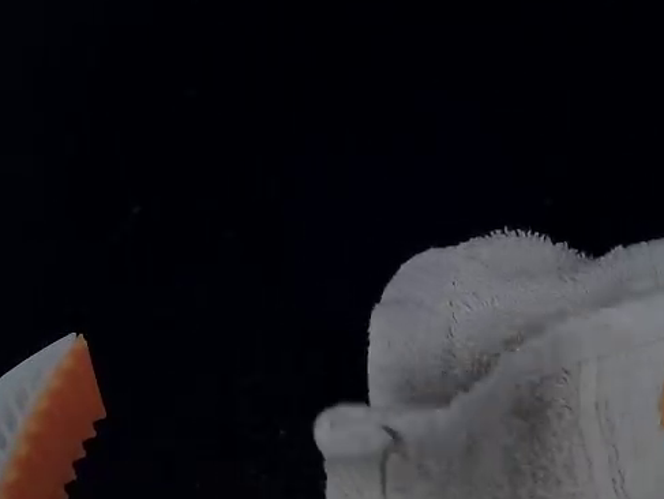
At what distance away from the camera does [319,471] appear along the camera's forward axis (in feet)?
0.69

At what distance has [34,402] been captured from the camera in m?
0.10

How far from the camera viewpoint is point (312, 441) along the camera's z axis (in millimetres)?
214

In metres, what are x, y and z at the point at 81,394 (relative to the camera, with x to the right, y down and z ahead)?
(-0.043, 0.025, 0.119)

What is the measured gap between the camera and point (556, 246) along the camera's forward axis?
187mm

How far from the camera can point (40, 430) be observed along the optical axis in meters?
0.10

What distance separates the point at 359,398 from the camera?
213 mm

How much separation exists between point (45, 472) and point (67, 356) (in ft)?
0.07

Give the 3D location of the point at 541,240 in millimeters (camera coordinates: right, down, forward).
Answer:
(54, -2, 190)

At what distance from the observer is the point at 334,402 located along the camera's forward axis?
21.5cm

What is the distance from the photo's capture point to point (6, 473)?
0.09m

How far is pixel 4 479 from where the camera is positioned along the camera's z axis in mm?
89

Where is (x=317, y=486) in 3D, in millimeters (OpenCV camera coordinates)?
(-5, 69, 209)
